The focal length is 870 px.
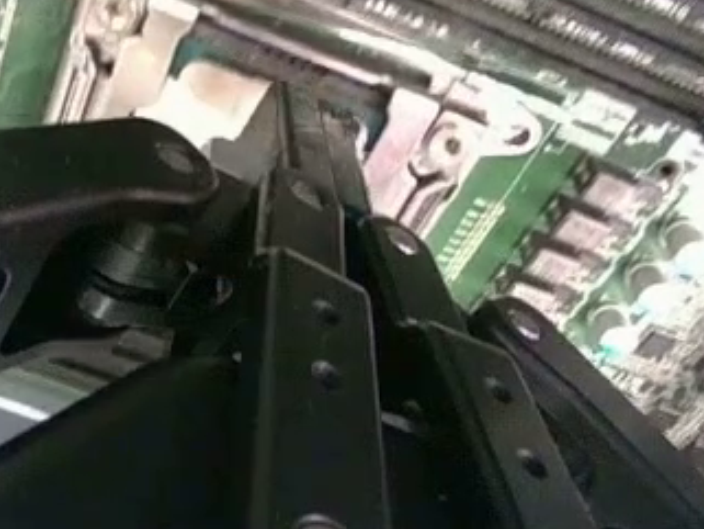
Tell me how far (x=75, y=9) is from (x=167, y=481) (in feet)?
0.369

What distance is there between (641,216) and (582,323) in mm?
33

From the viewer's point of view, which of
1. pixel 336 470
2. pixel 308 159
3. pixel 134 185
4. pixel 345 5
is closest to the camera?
pixel 336 470

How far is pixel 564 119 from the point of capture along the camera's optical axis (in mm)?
179

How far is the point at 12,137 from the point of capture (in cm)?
9.7

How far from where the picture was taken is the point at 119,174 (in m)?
0.104

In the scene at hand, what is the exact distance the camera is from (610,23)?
0.537 ft

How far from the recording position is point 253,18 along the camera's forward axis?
6.30 inches

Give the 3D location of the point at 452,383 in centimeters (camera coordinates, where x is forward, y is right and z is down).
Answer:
(9.9, 1.1, 1.3)

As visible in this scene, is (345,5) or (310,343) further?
(345,5)

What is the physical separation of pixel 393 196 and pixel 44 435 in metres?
0.119

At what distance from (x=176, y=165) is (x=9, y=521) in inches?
2.30

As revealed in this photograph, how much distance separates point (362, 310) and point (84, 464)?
39mm

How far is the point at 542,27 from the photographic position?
165 mm

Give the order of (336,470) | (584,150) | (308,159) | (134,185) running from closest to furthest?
(336,470) → (134,185) → (308,159) → (584,150)

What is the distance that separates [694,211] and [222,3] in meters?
0.109

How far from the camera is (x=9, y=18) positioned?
162mm

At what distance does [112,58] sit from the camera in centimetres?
16.4

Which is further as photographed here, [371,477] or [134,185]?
[134,185]

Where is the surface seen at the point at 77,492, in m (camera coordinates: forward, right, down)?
(0.069, -0.022, 0.018)

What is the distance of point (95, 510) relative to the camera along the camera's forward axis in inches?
2.69

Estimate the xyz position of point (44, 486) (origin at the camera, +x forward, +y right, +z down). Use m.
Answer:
(0.068, -0.024, 0.017)

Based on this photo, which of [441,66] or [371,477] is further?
[441,66]
